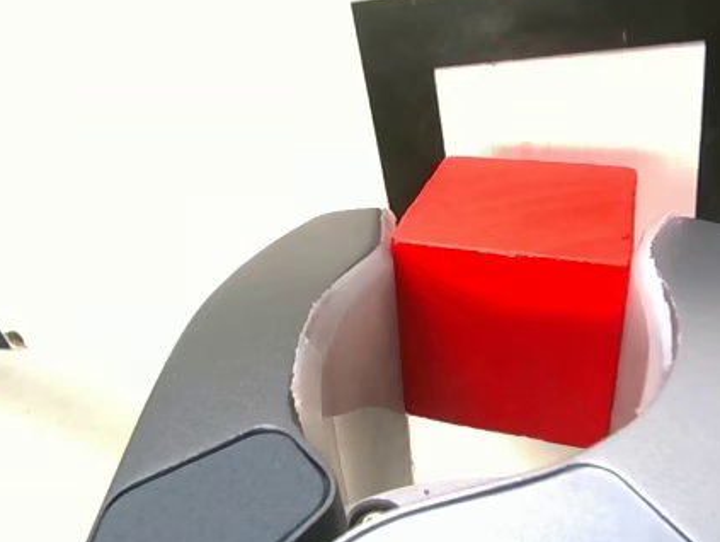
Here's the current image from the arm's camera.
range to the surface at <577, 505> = 0.058 metres
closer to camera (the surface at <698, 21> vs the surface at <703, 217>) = the surface at <698, 21>
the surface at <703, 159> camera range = 0.153 metres
